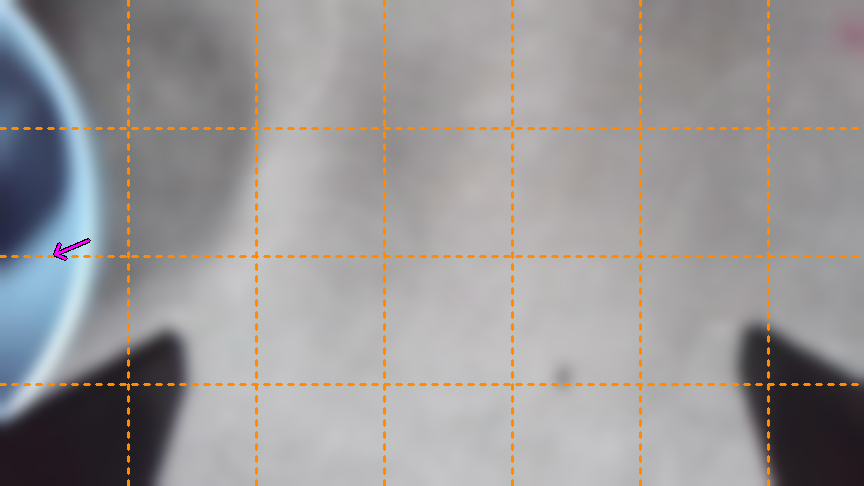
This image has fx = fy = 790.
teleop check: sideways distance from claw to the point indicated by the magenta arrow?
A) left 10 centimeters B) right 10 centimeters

A)

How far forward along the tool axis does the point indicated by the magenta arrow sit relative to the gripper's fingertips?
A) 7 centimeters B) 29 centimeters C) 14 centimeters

A)

